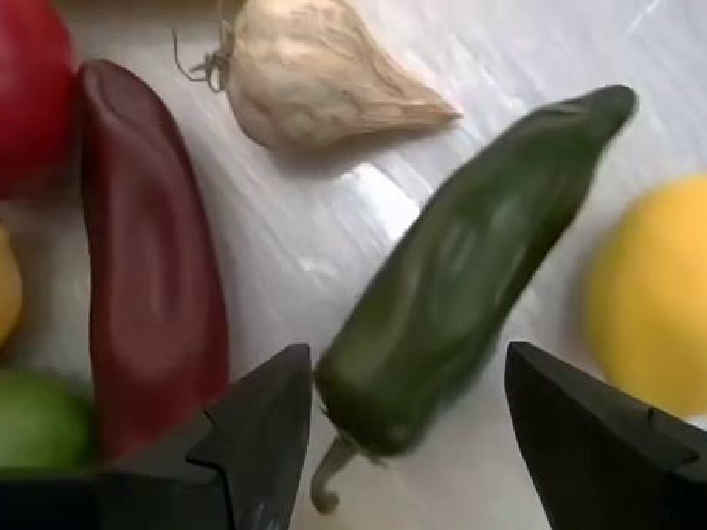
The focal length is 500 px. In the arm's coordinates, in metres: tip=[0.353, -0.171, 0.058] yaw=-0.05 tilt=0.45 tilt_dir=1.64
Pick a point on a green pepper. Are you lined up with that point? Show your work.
Green pepper: pixel (403, 361)
Where the gripper would land: (407, 360)
Offset right in the image ≈ -0.001 m
Offset up in the image ≈ -0.001 m
Image right, in the arm's axes = (cos(yaw), sin(yaw)) = (cos(-0.05), sin(-0.05)) = (0.999, -0.050)
Image up, in the arm's axes = (-sin(yaw), cos(yaw)) = (0.050, 0.999)
Move = offset right × image right + offset up × image up = -0.001 × (0.999, -0.050) + (-0.001) × (0.050, 0.999) = (-0.001, -0.001) m
Target = tip + move = (0.353, -0.171) + (-0.001, -0.001) = (0.352, -0.172) m
Distance to move = √((-0.001)² + (-0.001)²) = 0.001 m
Lined up (within 0.02 m)? 0.001 < 0.02, so yes
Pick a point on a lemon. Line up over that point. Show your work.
Lemon: pixel (706, 293)
Where the gripper would land: (407, 360)
Offset right in the image ≈ 0.073 m
Offset up in the image ≈ 0.017 m
Image right, in the arm's axes = (cos(yaw), sin(yaw)) = (cos(-0.05), sin(-0.05)) = (0.999, -0.050)
Image up, in the arm's axes = (-sin(yaw), cos(yaw)) = (0.050, 0.999)
Move = offset right × image right + offset up × image up = 0.073 × (0.999, -0.050) + 0.017 × (0.050, 0.999) = (0.074, 0.013) m
Target = tip + move = (0.353, -0.171) + (0.074, 0.013) = (0.427, -0.158) m
Distance to move = √(0.074² + 0.013²) = 0.075 m
Already lined up (within 0.02 m)? 0.075 ≥ 0.02, so no
